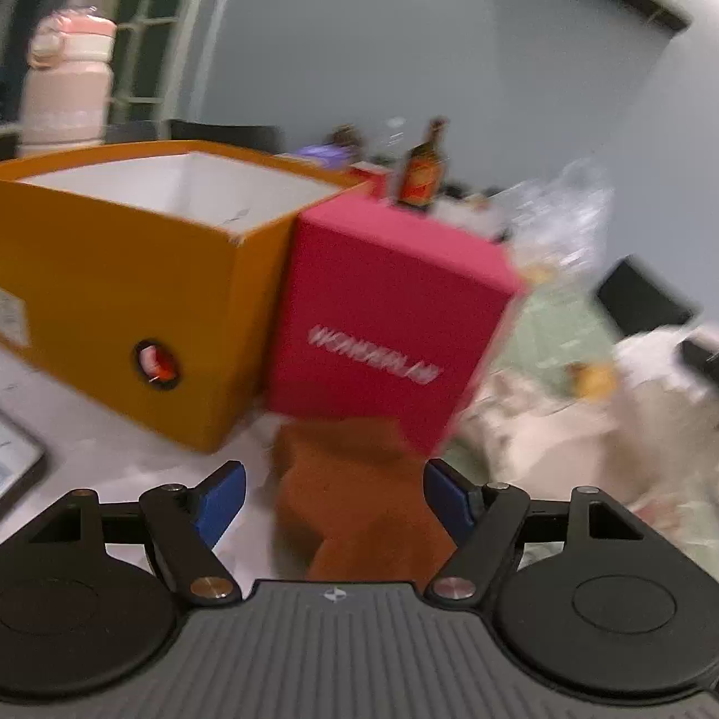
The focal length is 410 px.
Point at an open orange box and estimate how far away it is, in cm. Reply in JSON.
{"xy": [128, 276], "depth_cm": 15.3}
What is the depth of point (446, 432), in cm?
22.2
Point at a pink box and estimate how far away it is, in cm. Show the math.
Pixel: (389, 325)
Edges: (283, 293), (488, 352)
Size in the image = sqrt((488 - 283)**2 + (352 - 293)**2) = 213 px
Real size ~ 10.5 cm
Distance from the camera = focal length * real size / size in the image = 410 * 10.5 / 213 = 20.2 cm
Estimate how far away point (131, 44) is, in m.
1.111
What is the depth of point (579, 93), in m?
0.754
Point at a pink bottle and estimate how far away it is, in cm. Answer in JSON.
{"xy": [66, 83], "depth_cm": 20.4}
